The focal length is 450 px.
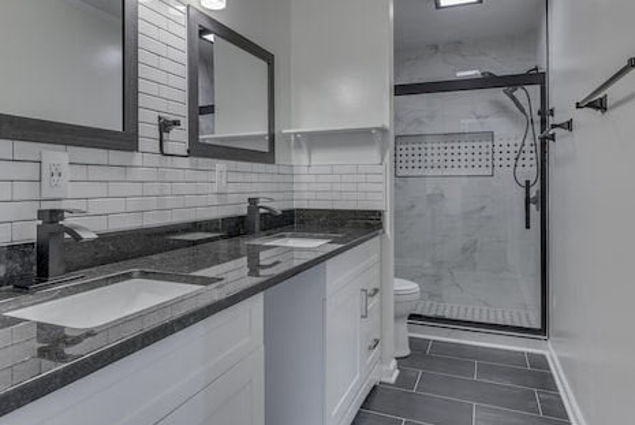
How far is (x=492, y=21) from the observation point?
362cm

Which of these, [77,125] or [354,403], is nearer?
[77,125]

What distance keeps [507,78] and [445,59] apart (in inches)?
42.1

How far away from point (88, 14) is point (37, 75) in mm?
288

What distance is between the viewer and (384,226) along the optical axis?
264 cm

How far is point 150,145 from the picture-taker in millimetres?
1609

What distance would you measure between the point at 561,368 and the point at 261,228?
1801 mm

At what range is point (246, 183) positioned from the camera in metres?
2.28

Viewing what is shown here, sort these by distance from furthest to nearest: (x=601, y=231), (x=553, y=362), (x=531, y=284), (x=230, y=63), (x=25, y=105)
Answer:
(x=531, y=284) > (x=553, y=362) > (x=230, y=63) > (x=601, y=231) > (x=25, y=105)

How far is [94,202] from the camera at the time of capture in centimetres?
139

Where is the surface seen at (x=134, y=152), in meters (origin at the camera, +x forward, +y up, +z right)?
(1.53, 0.21, -0.65)

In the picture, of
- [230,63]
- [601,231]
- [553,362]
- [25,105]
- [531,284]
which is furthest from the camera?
[531,284]

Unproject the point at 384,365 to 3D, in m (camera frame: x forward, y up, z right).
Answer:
(2.62, -0.86, 0.37)

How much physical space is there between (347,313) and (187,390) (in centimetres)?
113

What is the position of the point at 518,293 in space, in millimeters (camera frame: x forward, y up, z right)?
(3666, -629, 1583)

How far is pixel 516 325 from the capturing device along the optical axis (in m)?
3.32

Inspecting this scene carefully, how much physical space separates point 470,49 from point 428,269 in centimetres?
205

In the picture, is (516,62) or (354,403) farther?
(516,62)

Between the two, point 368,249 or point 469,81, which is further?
point 469,81

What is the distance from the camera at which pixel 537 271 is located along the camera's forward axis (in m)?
3.39

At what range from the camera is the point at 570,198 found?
2.28 meters

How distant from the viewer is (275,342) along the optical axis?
1824 millimetres

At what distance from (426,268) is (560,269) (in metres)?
1.34
